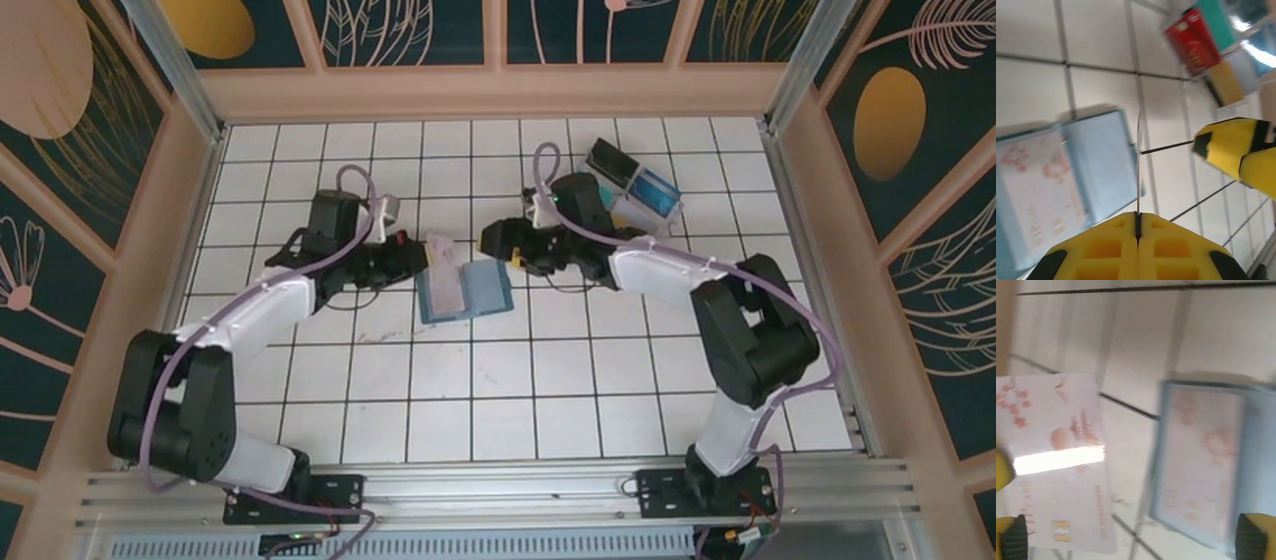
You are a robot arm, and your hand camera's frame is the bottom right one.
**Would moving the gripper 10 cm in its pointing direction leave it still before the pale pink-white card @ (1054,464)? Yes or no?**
No

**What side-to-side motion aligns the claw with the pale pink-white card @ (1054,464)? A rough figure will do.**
Left by 3 cm

